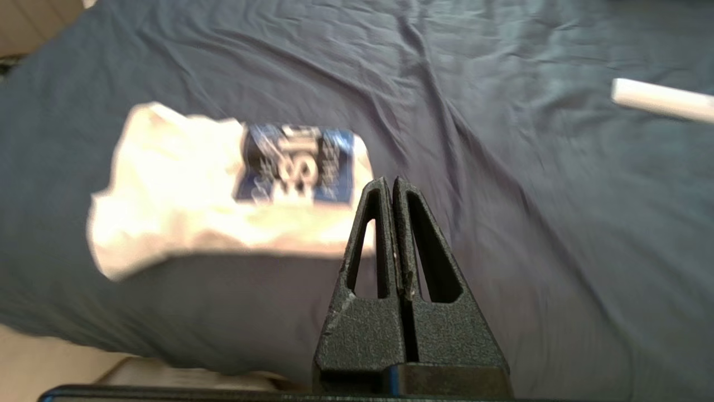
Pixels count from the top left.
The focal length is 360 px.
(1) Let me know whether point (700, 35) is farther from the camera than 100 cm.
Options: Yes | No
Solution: No
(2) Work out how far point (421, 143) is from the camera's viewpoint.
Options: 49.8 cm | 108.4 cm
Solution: 49.8 cm
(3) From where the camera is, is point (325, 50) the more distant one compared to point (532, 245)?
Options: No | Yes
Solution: Yes
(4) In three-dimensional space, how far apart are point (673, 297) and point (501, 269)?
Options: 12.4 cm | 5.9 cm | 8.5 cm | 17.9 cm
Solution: 17.9 cm
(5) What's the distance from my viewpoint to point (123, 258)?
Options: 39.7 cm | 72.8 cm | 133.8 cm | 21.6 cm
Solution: 39.7 cm
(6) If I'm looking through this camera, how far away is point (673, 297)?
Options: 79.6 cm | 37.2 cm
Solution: 37.2 cm
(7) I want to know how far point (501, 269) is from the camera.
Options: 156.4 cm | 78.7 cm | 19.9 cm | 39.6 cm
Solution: 39.6 cm
